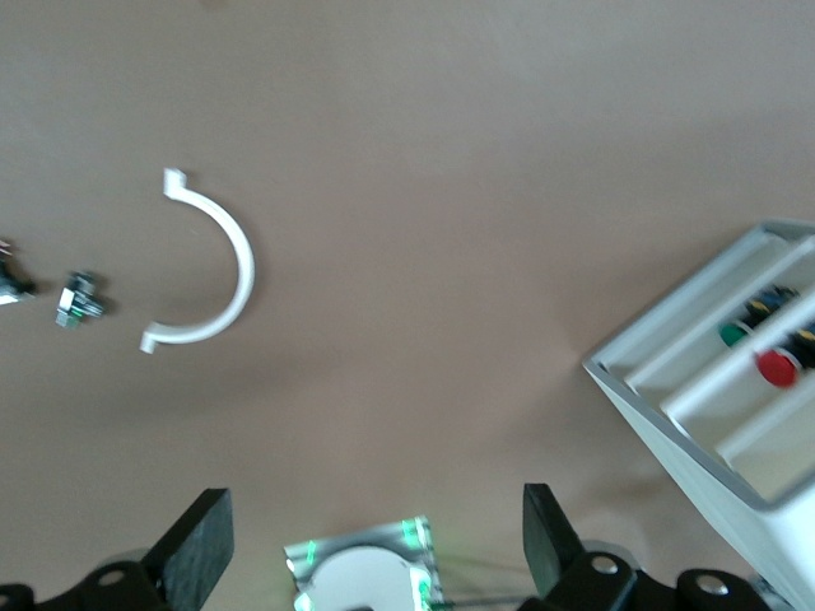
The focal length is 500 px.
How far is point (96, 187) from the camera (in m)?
0.486
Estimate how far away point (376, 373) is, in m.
0.591
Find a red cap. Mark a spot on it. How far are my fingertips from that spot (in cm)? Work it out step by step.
Where the fingertips would meet: at (380, 497), depth ~ 16.4 cm
Red cap: at (779, 369), depth ~ 44.7 cm
Ahead = object depth - fingertip depth = 44.7 - 16.4 = 28.3 cm
Right of the fingertips ~ 34.7 cm
Down from the fingertips ~ -0.9 cm
Straight-line distance = sqrt(ahead**2 + right**2 + down**2) = sqrt(28.3**2 + 34.7**2 + (-0.9)**2) = 44.8 cm
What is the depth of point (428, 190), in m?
0.529
